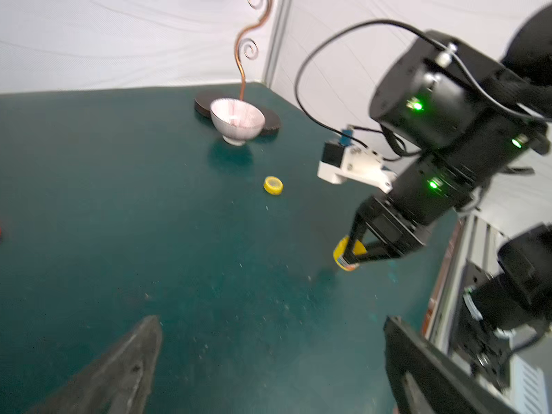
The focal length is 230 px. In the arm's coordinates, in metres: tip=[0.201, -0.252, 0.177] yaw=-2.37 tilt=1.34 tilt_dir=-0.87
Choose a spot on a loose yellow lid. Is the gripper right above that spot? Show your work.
Loose yellow lid: pixel (273, 185)
Going straight down, the gripper lands at: (220, 412)
Offset right in the picture ≈ 0.042 m
Offset up in the picture ≈ 0.294 m
Picture right, in the arm's axes = (cos(yaw), sin(yaw)) = (cos(-2.37), sin(-2.37)) = (-0.717, -0.697)
Picture up, in the arm's axes = (-sin(yaw), cos(yaw)) = (0.697, -0.717)
Move = offset right × picture right + offset up × picture up = 0.042 × (-0.717, -0.697) + 0.294 × (0.697, -0.717) = (0.175, -0.240) m
Target = tip + move = (0.201, -0.252) + (0.175, -0.240) = (0.376, -0.492) m
Length of the move = √(0.175² + (-0.240)²) = 0.297 m
Lined up (within 0.02 m)? 0.297 ≥ 0.02, so no
